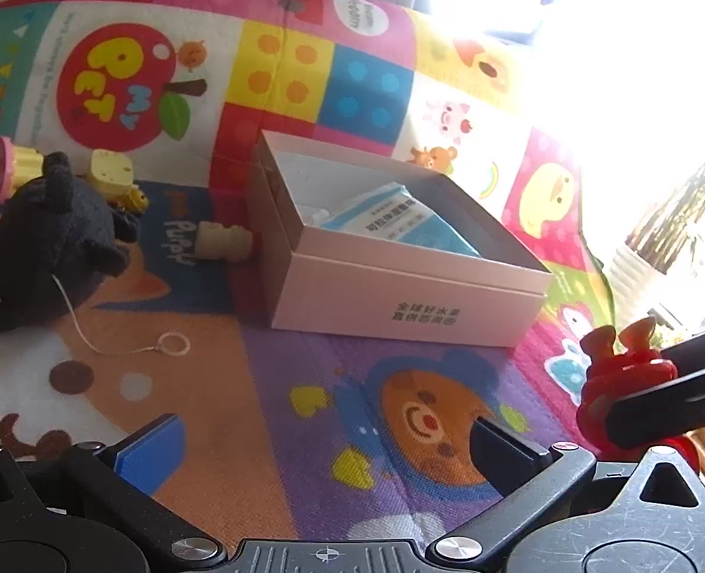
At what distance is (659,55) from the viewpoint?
5.567 ft

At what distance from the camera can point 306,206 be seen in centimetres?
43.1

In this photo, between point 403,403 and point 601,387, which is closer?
point 601,387

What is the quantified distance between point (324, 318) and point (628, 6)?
2896mm

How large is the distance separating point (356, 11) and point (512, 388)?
445 mm

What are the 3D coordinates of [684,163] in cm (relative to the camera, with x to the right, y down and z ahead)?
(137.8, -52.4, 141.6)

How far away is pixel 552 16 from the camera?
2.25 meters

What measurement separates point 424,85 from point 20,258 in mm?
464

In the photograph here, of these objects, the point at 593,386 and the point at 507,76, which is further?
the point at 507,76

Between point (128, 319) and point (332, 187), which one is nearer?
point (128, 319)

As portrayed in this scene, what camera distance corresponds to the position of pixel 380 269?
0.26 m

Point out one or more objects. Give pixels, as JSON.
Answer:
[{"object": "window", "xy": [623, 64]}]

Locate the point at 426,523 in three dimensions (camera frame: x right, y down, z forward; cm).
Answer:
(3.5, 10.8, 18.3)

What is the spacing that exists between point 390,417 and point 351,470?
4.9 cm

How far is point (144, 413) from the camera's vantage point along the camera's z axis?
181 millimetres

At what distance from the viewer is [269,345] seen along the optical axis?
0.25 meters

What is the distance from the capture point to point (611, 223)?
1840 mm

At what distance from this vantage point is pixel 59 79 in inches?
12.62
